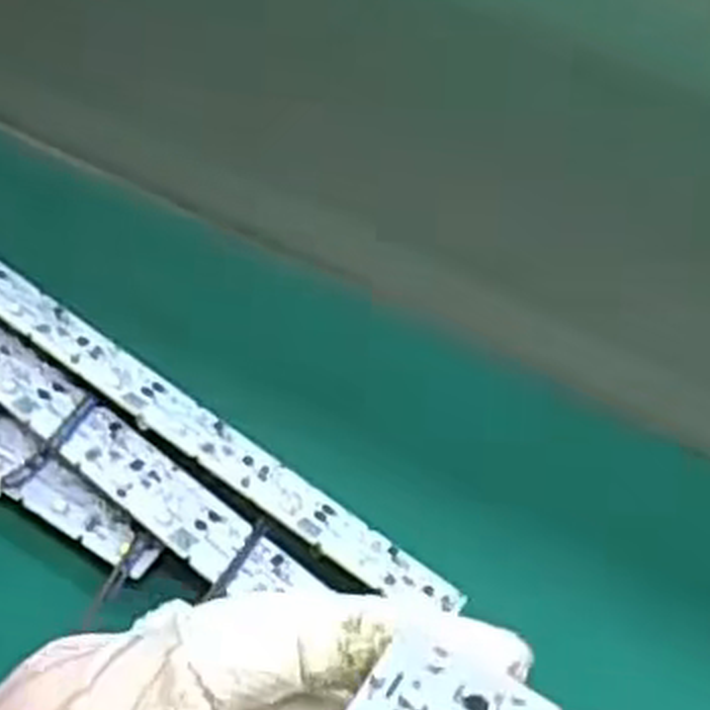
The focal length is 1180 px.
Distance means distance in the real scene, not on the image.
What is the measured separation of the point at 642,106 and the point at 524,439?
0.255 m

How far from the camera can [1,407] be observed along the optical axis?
13.71 inches

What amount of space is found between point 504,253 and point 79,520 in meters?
0.303

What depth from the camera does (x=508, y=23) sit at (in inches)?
23.04

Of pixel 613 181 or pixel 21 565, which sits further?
pixel 613 181

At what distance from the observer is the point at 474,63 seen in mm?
585

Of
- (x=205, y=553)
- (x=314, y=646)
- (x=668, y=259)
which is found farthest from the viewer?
(x=668, y=259)

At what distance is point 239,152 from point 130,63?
64 mm

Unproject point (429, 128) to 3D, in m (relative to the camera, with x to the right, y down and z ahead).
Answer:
(0.035, -0.107, 0.582)

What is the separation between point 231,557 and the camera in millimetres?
324

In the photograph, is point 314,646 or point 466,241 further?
point 466,241

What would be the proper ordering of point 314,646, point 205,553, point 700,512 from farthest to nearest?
point 700,512 > point 205,553 > point 314,646

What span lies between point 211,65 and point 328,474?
25.7 cm

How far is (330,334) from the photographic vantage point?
0.380 meters

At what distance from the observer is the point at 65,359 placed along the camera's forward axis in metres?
0.350

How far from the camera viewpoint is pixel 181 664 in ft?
0.627

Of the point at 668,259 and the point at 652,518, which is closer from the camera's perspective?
the point at 652,518

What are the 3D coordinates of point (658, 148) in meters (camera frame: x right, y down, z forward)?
(0.139, -0.094, 0.574)

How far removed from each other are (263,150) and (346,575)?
28.3 cm

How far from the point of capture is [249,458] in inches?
13.80

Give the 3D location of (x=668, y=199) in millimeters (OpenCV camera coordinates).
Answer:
(143, -71, 569)

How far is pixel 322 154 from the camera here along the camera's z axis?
571 millimetres

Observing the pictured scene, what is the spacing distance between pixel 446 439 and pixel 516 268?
217 mm
